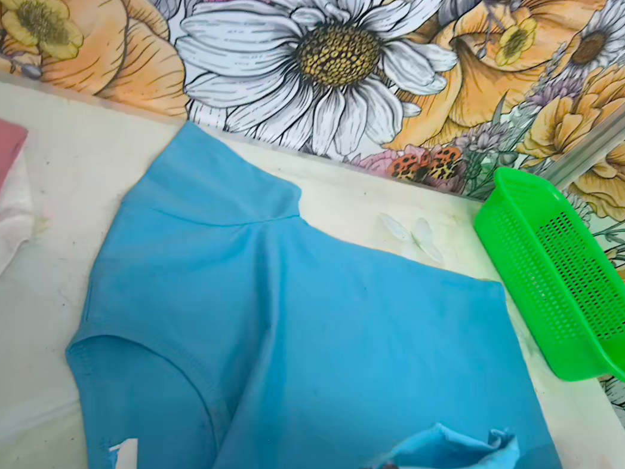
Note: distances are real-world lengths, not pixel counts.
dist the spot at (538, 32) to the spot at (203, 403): 59.2 centimeters
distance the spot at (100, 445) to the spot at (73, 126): 27.6 centimeters
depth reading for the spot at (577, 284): 72.0 centimeters
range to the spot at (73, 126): 42.5 centimeters
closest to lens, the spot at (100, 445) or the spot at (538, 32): the spot at (100, 445)
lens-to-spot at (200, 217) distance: 42.3 centimeters
